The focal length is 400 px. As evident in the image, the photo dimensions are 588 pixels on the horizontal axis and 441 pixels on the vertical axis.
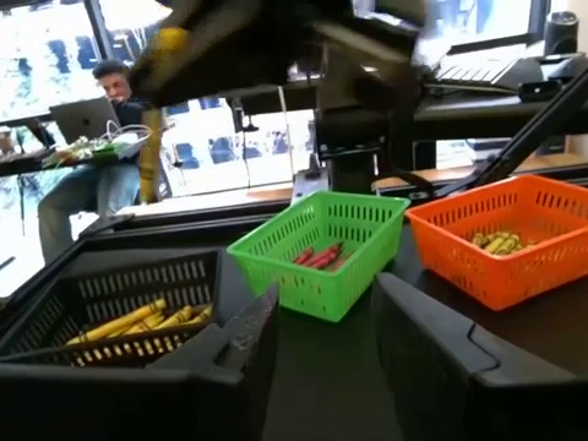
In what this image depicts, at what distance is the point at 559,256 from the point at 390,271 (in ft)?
0.44

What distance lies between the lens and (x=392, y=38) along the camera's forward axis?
0.17 m

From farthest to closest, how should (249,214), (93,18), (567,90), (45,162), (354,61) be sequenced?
(93,18), (45,162), (249,214), (567,90), (354,61)

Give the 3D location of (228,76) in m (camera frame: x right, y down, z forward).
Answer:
(-0.030, -0.065, 0.178)

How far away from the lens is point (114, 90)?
221.3cm

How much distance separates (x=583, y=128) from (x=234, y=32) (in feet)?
2.37

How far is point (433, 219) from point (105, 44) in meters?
3.23

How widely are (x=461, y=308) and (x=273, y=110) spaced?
2.148 feet

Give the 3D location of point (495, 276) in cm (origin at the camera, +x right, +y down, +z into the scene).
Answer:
(14.3, 4.0, 28.5)

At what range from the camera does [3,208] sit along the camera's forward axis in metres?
3.12

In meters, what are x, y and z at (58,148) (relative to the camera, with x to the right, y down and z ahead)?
(-1.088, -0.331, 1.781)

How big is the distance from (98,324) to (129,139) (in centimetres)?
165.1

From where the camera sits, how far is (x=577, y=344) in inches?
10.62

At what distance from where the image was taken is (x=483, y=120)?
0.73 meters

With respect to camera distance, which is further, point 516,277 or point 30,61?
point 30,61

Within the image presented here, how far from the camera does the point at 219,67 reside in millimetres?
174

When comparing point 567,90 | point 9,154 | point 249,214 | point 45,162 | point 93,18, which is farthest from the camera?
point 93,18

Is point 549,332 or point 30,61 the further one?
point 30,61

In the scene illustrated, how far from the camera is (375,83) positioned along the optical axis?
0.19 m

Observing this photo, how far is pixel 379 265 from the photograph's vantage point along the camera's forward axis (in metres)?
0.36

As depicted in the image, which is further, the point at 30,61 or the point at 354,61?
the point at 30,61

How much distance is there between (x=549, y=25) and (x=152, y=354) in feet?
7.55

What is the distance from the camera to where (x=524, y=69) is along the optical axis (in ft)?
2.74
